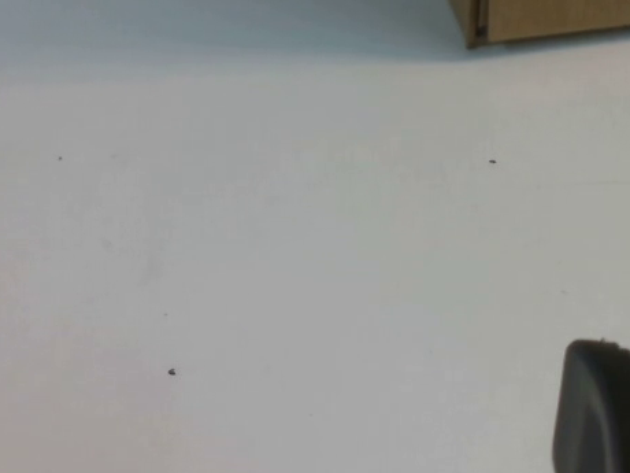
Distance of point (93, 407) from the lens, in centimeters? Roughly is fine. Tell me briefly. Point (93, 407) sits 28 centimeters from the camera.
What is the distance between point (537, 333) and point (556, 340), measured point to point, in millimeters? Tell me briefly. The distance from point (537, 333) to point (556, 340) is 7 millimeters.
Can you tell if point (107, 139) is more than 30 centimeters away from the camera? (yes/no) yes
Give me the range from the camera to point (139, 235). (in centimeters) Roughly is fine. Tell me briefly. From the lens, point (139, 235) is about 34 centimeters away.
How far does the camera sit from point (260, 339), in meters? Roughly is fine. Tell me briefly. Looking through the camera, point (260, 339) is about 0.29 meters away.
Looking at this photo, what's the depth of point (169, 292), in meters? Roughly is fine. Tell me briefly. The distance between the lens and point (169, 292) is 0.32 meters.
